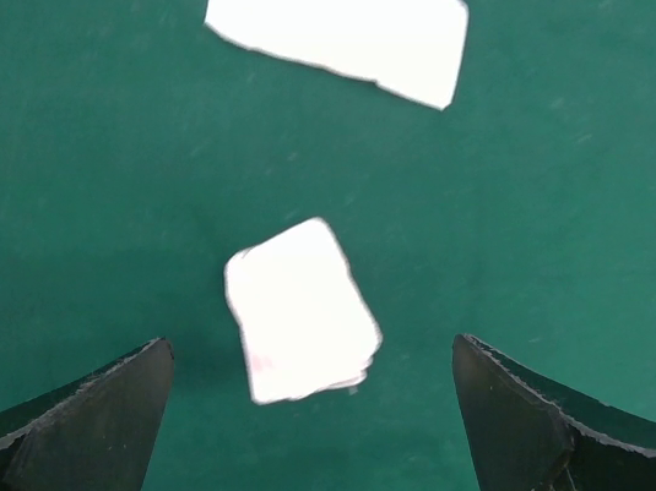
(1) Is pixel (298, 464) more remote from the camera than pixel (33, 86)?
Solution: Yes.
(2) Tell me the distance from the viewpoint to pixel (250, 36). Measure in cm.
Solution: Around 20.7 centimetres.
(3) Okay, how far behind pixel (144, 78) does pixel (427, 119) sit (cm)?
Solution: Around 3.5 centimetres.
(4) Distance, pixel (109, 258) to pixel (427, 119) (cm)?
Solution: Around 15.5 centimetres.
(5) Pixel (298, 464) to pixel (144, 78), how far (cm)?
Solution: Around 17.9 centimetres.
